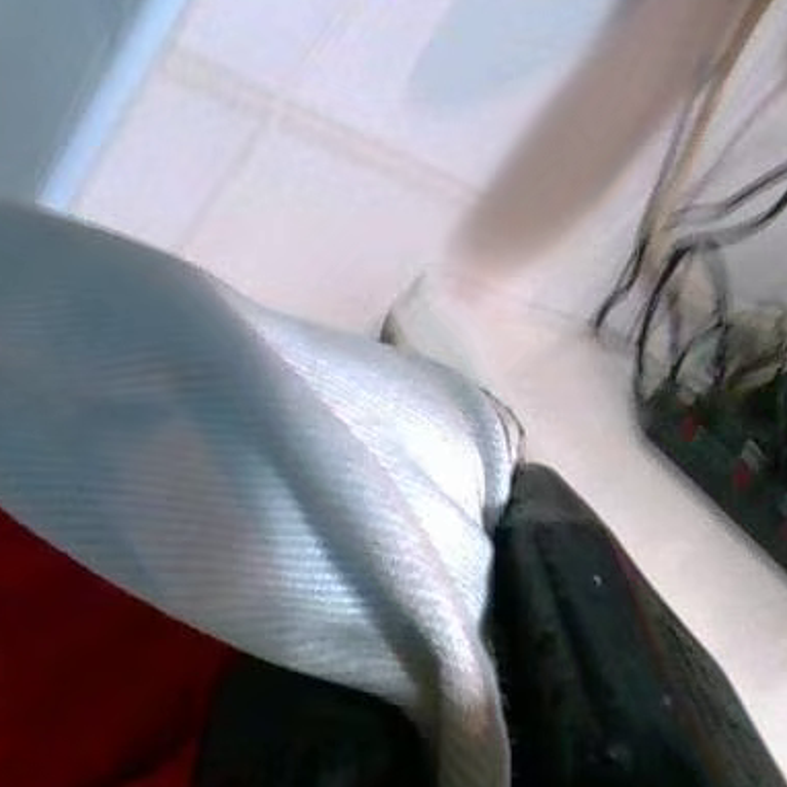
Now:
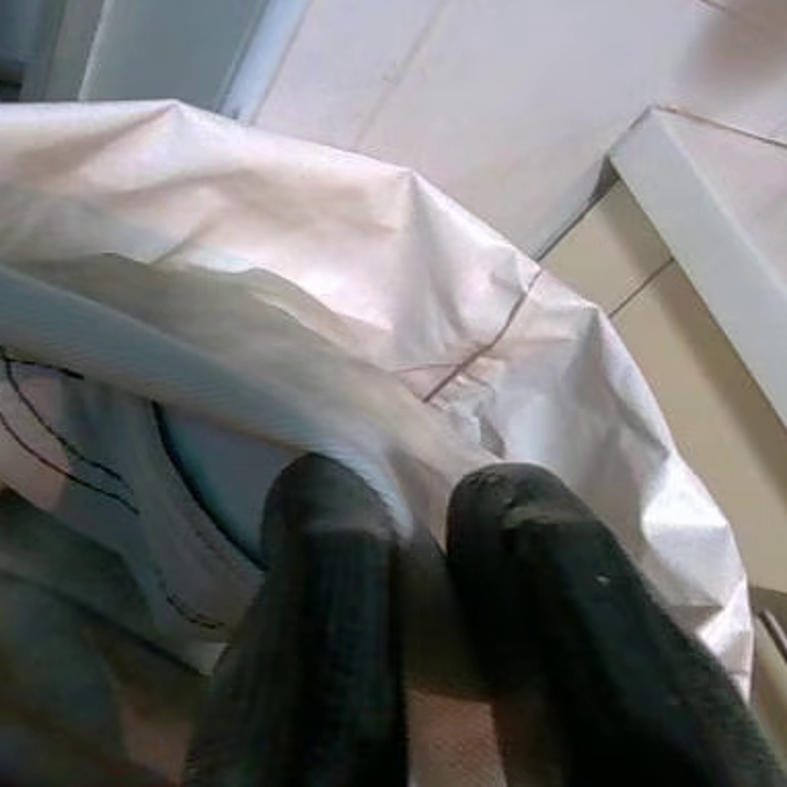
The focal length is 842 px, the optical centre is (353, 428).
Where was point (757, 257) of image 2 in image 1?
hidden
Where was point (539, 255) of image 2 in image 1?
hidden
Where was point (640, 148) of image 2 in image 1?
[417, 311]
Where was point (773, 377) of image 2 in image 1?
hidden
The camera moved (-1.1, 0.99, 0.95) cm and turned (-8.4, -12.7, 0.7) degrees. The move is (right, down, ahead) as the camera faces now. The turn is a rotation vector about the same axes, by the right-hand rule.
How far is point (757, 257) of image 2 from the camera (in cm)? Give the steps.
Match in image 1: hidden, so can't triangulate
Depth by eye ≈ 41.4 cm
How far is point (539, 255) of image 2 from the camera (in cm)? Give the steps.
Match in image 1: hidden, so can't triangulate
Depth by eye ≈ 51.8 cm
